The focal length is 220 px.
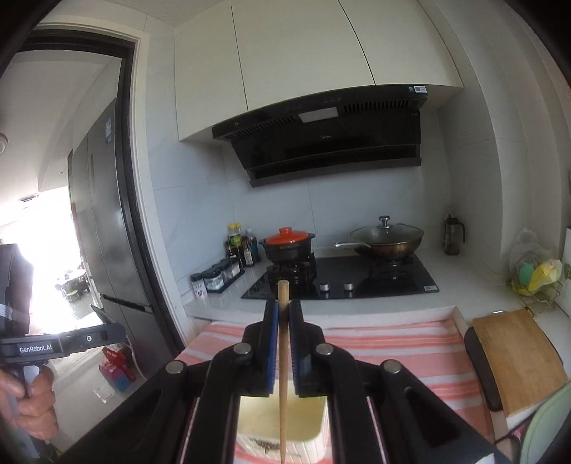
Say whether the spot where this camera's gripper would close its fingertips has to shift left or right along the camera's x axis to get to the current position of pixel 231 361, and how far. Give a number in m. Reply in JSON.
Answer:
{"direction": "left", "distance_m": 0.019}

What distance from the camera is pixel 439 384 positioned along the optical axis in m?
0.32

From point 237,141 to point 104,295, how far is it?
1.33m

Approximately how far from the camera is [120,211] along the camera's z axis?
0.78 m

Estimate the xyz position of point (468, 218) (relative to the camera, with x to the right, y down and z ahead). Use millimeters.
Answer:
(836, -128, 712)

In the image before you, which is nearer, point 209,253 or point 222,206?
point 209,253

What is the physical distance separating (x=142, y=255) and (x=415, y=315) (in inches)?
39.75

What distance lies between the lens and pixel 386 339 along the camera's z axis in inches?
21.07

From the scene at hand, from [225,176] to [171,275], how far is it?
693 millimetres

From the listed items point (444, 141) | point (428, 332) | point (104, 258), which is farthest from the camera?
point (104, 258)

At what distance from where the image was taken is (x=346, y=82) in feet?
1.95

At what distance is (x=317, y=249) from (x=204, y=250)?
60.4 cm

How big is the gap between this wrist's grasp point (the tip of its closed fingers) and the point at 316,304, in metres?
0.62

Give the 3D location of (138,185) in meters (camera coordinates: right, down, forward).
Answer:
(-0.546, -0.235, 0.682)

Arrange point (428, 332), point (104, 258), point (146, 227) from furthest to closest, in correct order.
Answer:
1. point (104, 258)
2. point (146, 227)
3. point (428, 332)

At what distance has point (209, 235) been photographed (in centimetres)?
108.5

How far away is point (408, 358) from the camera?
44.3 centimetres

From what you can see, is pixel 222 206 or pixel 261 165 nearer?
pixel 261 165

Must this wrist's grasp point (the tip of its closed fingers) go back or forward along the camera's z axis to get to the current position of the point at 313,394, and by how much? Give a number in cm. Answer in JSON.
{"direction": "back", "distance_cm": 6.4}

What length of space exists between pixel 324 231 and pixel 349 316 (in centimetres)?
62.6

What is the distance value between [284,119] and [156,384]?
3.018 feet

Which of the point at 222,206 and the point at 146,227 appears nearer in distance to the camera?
the point at 146,227

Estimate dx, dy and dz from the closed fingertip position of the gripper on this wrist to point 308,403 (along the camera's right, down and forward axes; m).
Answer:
(0.048, 0.255, 0.201)

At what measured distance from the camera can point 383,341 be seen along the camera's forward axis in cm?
53.5

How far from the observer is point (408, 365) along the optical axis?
0.42m

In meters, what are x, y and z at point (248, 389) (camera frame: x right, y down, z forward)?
(-0.011, 0.050, 0.064)

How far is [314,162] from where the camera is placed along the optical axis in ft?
3.25
